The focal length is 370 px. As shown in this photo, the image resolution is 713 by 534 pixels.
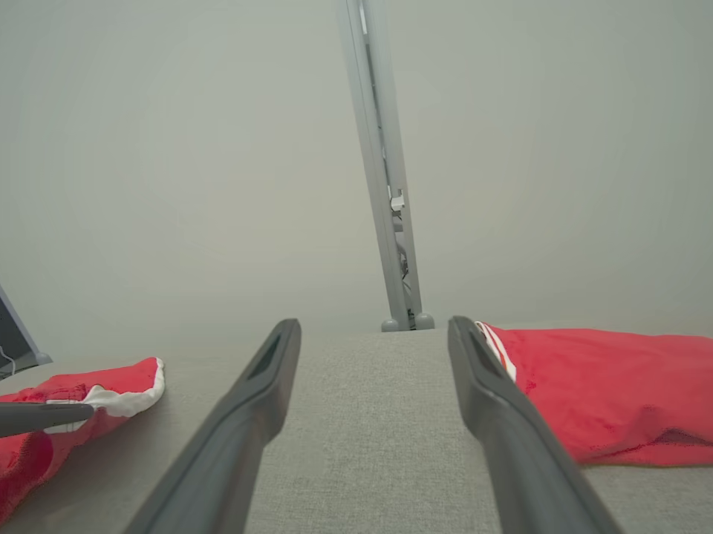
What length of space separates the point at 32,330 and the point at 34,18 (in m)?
0.710

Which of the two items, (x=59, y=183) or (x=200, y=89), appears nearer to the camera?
(x=200, y=89)

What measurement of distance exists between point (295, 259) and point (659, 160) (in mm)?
658

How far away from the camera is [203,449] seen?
0.062 metres

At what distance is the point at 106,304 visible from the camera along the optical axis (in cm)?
86.0

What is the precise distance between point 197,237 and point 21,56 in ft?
1.500

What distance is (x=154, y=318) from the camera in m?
0.850

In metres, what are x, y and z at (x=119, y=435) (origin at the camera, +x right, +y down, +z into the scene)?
(-0.225, 0.161, 0.336)

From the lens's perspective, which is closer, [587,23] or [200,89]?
[587,23]

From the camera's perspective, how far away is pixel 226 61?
2.139 ft

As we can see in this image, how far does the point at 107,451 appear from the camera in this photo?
31.6cm

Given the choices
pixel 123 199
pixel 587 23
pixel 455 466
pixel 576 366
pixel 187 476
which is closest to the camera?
pixel 187 476

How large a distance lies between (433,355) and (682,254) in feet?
1.824

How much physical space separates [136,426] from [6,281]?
85.2 centimetres

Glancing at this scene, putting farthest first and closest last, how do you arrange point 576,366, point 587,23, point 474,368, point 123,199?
point 123,199 > point 587,23 > point 576,366 > point 474,368

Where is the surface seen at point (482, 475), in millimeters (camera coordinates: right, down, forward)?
(81, 135, 221)

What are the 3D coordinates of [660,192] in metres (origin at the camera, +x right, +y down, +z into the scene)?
(0.505, -0.125, 0.587)

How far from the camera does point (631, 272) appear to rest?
2.087 ft

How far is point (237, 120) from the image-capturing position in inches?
26.74

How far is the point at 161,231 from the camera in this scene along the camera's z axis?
77.5cm

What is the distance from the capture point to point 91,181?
2.508 ft

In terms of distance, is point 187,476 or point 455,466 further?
point 455,466

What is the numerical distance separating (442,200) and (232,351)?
0.437 meters
